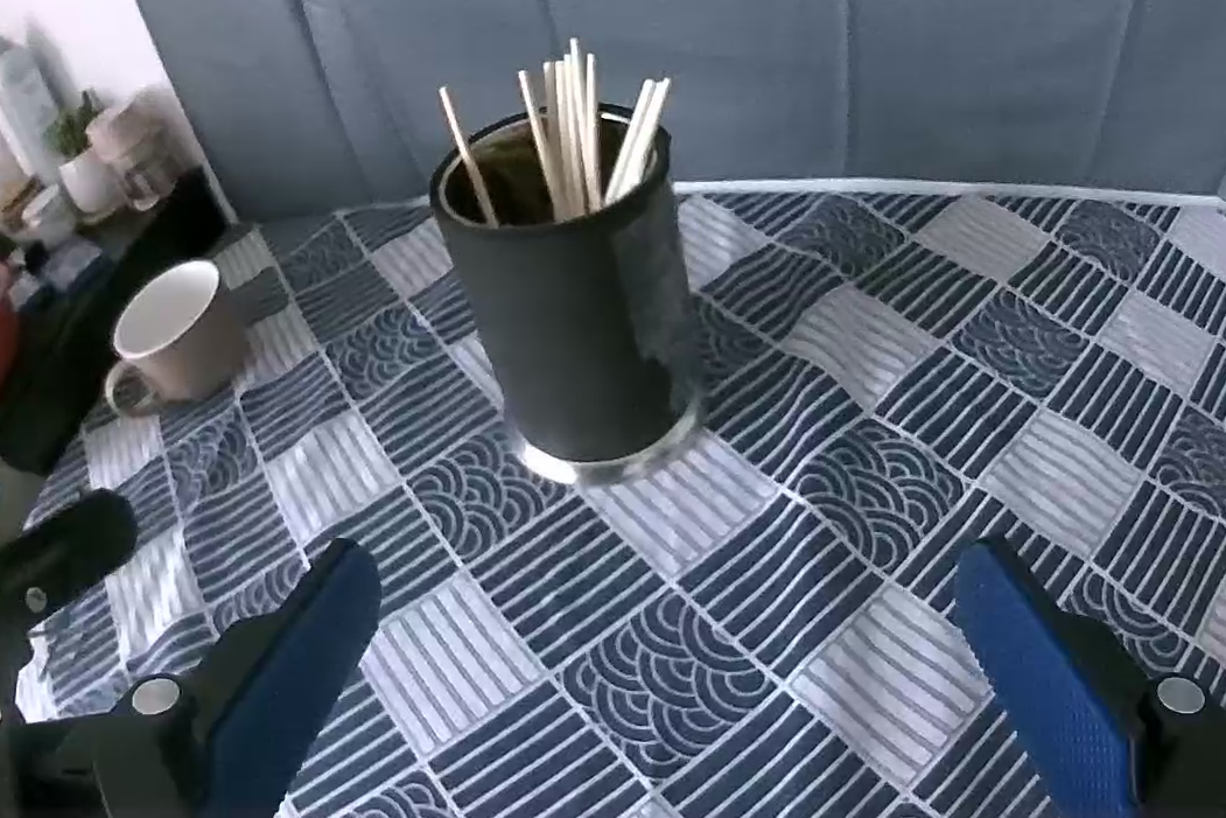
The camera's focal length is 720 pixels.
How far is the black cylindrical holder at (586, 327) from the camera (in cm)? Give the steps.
Real size: about 9.9 cm
Opposite edges: (472, 312), (687, 280)
Size in pixels = sqrt((687 - 472)^2 + (312 - 280)^2) = 217 px
Depth = focal length * real size / size in pixels = 720 * 9.9 / 217 = 32.8 cm
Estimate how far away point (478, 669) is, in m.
0.31
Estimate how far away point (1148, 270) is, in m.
0.44
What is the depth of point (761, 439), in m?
0.39
